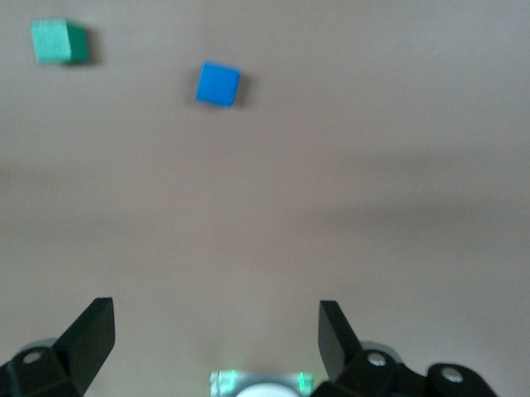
How far in front of the tool tip does the blue block at (219,78) sit along the gripper's pointing direction, ignoring sideways offset (cm)?
29.3cm more.
Would you say the green cube at (59,41) is less than 20cm from the gripper's fingertips? (Y/N)
N
Lining up with the blue block at (219,78) — what's the left/right and up/down move for the gripper (cm)?
Slide 1.6cm to the left and 15.6cm up.
